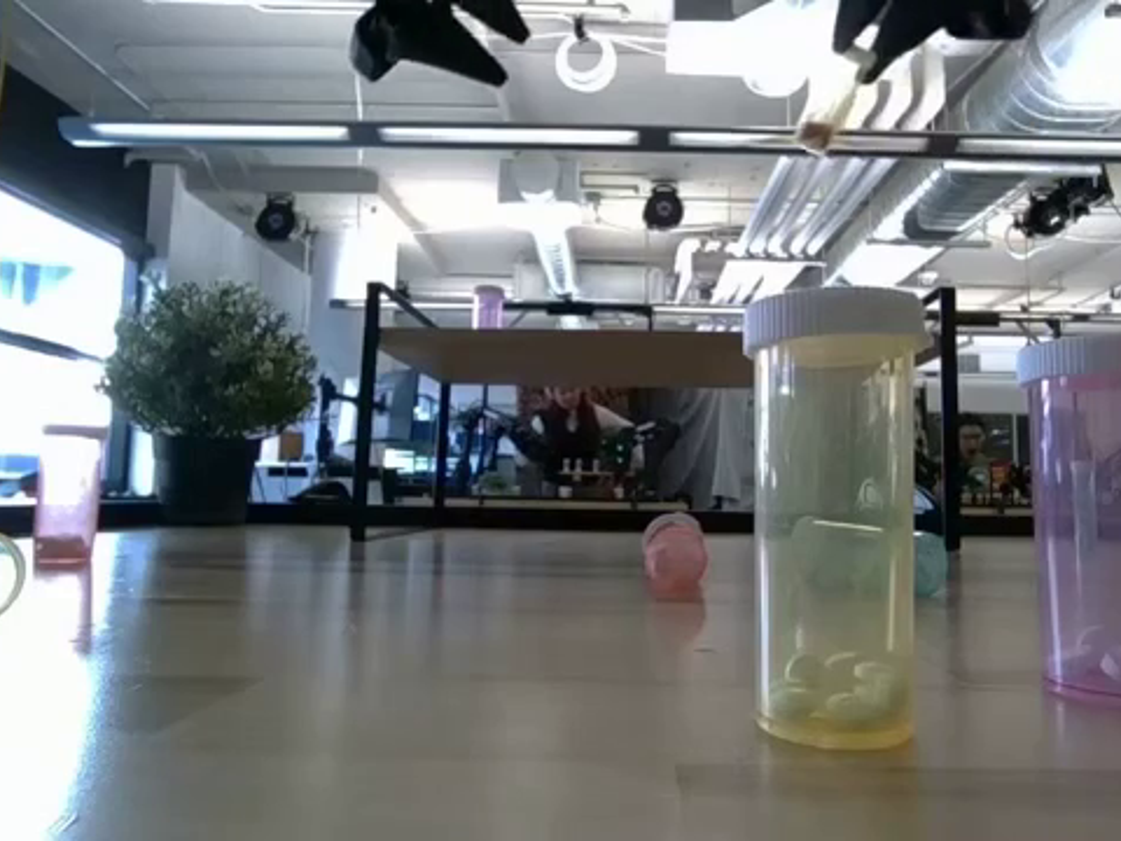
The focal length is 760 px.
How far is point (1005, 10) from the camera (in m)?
0.45
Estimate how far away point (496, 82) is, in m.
0.52
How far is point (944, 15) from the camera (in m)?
0.44
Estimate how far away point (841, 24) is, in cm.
43.4
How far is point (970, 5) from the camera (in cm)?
43.8
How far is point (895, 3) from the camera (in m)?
0.46
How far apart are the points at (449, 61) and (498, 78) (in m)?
0.03
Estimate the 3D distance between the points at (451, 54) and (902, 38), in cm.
28.4
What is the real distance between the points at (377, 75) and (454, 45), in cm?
7.1
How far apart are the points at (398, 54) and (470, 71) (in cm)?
5.0
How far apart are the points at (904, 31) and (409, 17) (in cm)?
31.4
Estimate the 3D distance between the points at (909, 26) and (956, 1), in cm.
2.8
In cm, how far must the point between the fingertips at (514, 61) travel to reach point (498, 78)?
2.2
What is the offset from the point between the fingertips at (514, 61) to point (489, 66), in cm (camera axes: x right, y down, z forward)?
-1.9, -0.4, 1.5
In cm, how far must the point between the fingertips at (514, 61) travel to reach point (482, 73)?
2.6
